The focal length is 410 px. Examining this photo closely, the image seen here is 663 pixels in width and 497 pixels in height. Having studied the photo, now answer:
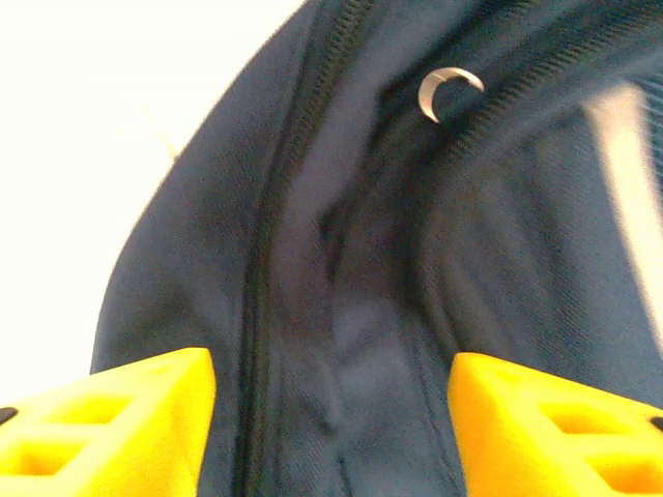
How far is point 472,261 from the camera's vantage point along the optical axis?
136 millimetres

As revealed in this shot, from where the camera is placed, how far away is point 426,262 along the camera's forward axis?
13.9 centimetres

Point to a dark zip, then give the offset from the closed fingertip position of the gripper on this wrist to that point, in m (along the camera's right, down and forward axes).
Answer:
(267, 238), offset (-0.020, -0.038, 0.032)

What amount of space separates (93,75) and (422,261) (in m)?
0.114

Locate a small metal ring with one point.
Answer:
(448,88)

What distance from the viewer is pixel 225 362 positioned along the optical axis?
0.421 ft

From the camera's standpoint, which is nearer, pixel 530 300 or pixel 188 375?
pixel 188 375

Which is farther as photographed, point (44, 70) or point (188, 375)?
point (44, 70)

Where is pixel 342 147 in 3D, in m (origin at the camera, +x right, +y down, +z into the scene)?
(0.004, -0.031, 0.123)

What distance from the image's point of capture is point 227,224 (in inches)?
4.83

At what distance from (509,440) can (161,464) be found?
2.29 inches

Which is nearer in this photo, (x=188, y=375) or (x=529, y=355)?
(x=188, y=375)

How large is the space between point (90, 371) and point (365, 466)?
0.098m

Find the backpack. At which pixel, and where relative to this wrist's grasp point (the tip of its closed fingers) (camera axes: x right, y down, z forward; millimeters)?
(342, 259), offset (3, -31, 45)

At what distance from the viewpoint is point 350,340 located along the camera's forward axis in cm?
14.3

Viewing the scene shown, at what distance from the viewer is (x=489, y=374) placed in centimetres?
7.8

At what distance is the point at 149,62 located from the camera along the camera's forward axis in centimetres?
11.7

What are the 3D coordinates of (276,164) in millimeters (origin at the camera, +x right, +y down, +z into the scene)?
(-15, -25, 119)

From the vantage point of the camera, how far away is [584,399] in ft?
0.226
